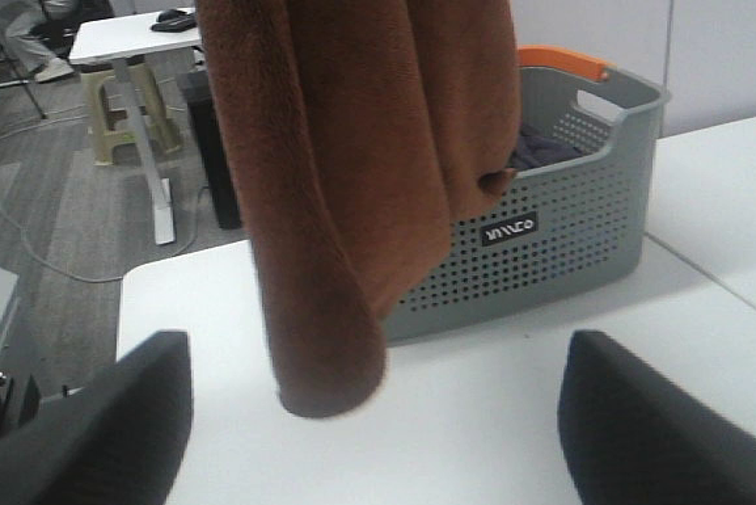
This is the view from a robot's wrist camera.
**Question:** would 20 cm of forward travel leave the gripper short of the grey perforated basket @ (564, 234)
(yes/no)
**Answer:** Yes

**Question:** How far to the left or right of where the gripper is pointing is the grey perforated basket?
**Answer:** Looks like 16.0 cm right.

